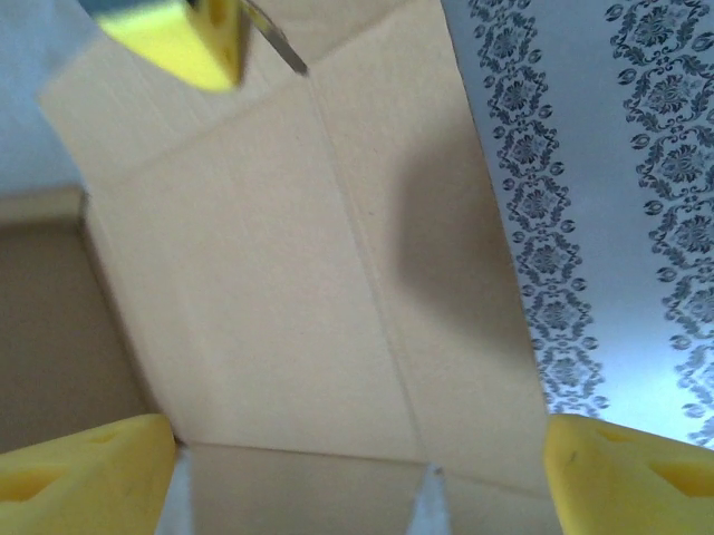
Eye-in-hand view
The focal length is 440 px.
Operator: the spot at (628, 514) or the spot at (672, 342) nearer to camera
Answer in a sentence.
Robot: Of the spot at (628, 514) and the spot at (672, 342), the camera is closer to the spot at (628, 514).
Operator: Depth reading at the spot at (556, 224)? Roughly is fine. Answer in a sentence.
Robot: The spot at (556, 224) appears at a camera distance of 448 millimeters.
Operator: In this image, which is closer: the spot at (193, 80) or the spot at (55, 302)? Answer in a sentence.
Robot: Of the spot at (193, 80) and the spot at (55, 302), the camera is closer to the spot at (193, 80).
